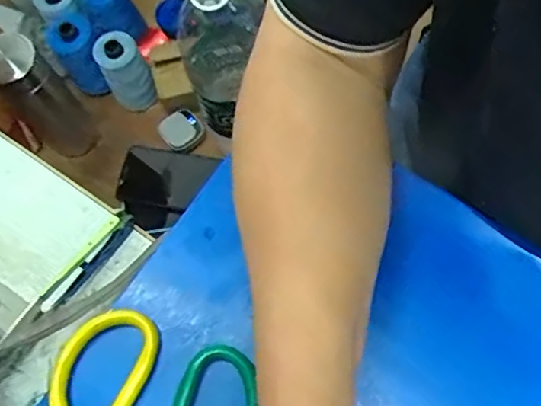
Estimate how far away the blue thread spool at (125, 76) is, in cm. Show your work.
Endpoints: (105, 33), (146, 111)
True span ≈ 12.5 cm
Span in pixels = √((146 − 105)² + (111 − 33)²) = 88 px
Focal length ≈ 590 px
Depth = focal length × true span ÷ span in pixels = 590 × 12.5 ÷ 88 = 83.8 cm
